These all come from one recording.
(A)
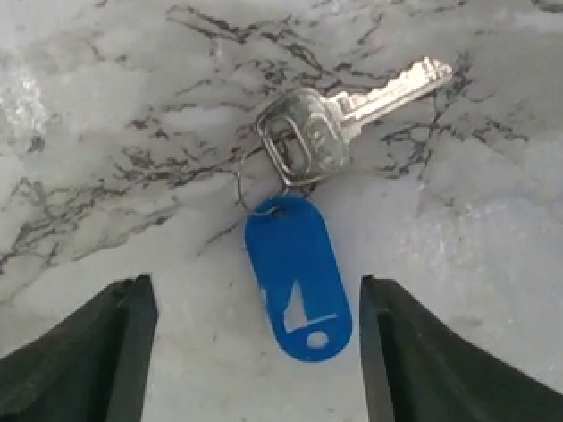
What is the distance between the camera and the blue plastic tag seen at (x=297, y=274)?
Approximately 18.5 cm

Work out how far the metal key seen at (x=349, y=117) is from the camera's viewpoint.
Approximately 18.4 cm

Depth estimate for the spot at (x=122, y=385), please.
Approximately 14.0 cm

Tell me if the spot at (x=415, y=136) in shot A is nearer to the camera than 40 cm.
Yes

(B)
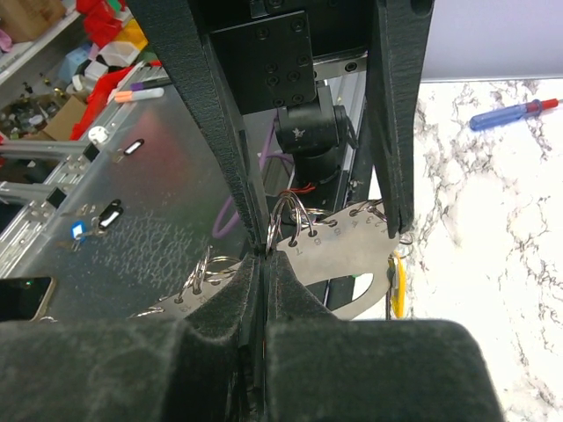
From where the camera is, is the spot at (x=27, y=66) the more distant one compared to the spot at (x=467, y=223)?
Yes

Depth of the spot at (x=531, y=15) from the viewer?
Approximately 53.4 cm

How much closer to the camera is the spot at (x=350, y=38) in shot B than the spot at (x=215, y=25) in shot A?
2.6 cm

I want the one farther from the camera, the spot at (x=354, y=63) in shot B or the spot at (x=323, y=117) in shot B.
The spot at (x=323, y=117) in shot B

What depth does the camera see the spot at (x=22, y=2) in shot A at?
Approximately 17.6 cm

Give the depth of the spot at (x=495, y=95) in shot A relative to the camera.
Approximately 18.5 cm

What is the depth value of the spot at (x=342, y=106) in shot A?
Approximately 18.4 cm

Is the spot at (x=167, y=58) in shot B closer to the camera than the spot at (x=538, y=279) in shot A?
Yes

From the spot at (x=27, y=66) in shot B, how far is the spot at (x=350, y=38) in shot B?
Approximately 250.3 cm

